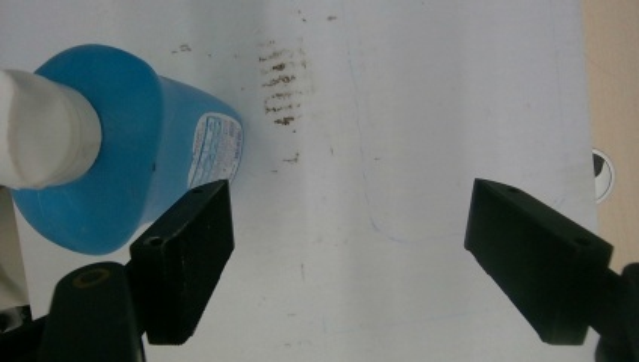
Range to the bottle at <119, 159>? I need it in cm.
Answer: 11.4 centimeters.
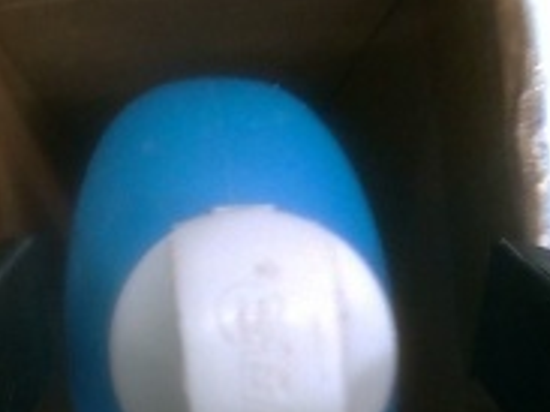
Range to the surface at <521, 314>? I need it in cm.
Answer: 9.0 centimeters.
